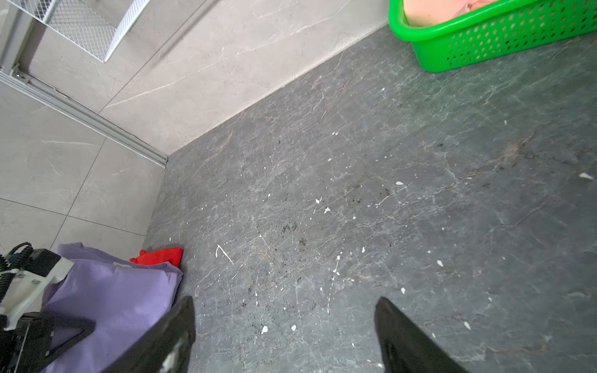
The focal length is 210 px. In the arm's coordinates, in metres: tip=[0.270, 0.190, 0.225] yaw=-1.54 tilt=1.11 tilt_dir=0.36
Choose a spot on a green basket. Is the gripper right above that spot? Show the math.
Green basket: at (484, 42)
Spot straight below the gripper: (380, 313)
Error right in the image ≈ 0.199 m
Error up in the image ≈ 0.273 m
Image right, in the arm's axes = (cos(yaw), sin(yaw)) = (cos(-1.54), sin(-1.54)) = (0.031, -1.000)
Image up, in the arm's axes = (-sin(yaw), cos(yaw)) = (1.000, 0.031)
Move = error right × image right + error up × image up = 0.199 × (0.031, -1.000) + 0.273 × (1.000, 0.031) = (0.279, -0.191) m
Target = tip + move = (0.270, 0.190) + (0.279, -0.191) = (0.549, -0.001) m
Distance to move = √(0.279² + (-0.191)²) = 0.338 m
Lined up (within 0.02 m)? 0.338 ≥ 0.02, so no
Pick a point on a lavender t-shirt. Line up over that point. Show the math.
Lavender t-shirt: at (113, 300)
Spot straight below the gripper: (380, 313)
Error right in the image ≈ -0.410 m
Error up in the image ≈ 0.026 m
Image right, in the arm's axes = (cos(yaw), sin(yaw)) = (cos(-1.54), sin(-1.54)) = (0.031, -1.000)
Image up, in the arm's axes = (-sin(yaw), cos(yaw)) = (1.000, 0.031)
Move = error right × image right + error up × image up = -0.410 × (0.031, -1.000) + 0.026 × (1.000, 0.031) = (0.013, 0.411) m
Target = tip + move = (0.270, 0.190) + (0.013, 0.411) = (0.283, 0.601) m
Distance to move = √(0.013² + 0.411²) = 0.411 m
Lined up already (within 0.02 m)? 0.411 ≥ 0.02, so no
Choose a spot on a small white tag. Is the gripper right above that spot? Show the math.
Small white tag: at (123, 265)
Spot straight below the gripper: (380, 313)
Error right in the image ≈ -0.412 m
Error up in the image ≈ 0.080 m
Image right, in the arm's axes = (cos(yaw), sin(yaw)) = (cos(-1.54), sin(-1.54)) = (0.031, -1.000)
Image up, in the arm's axes = (-sin(yaw), cos(yaw)) = (1.000, 0.031)
Move = error right × image right + error up × image up = -0.412 × (0.031, -1.000) + 0.080 × (1.000, 0.031) = (0.067, 0.414) m
Target = tip + move = (0.270, 0.190) + (0.067, 0.414) = (0.337, 0.604) m
Distance to move = √(0.067² + 0.414²) = 0.419 m
Lined up (within 0.02 m)? 0.419 ≥ 0.02, so no
